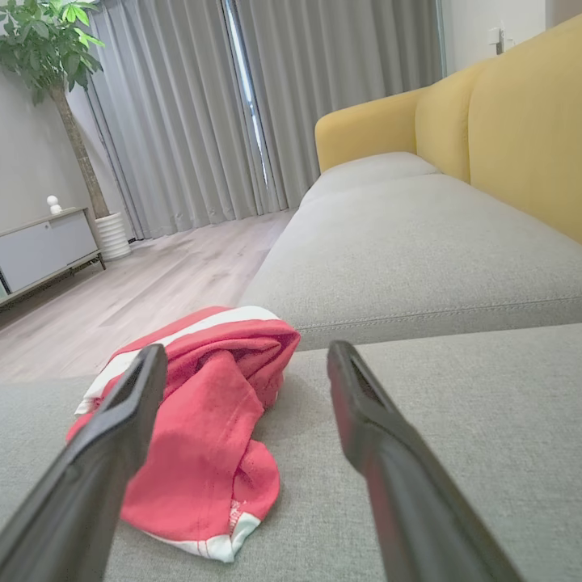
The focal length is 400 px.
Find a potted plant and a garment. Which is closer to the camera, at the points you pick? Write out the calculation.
Potted plant: pixel (41, 47), depth ~ 274.7 cm
Garment: pixel (203, 490), depth ~ 23.9 cm
Compare the depths: 23.9 < 274.7
Closer to the camera: garment
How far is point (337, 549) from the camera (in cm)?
19.8
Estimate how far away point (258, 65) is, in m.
3.166
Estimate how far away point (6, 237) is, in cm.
226.9
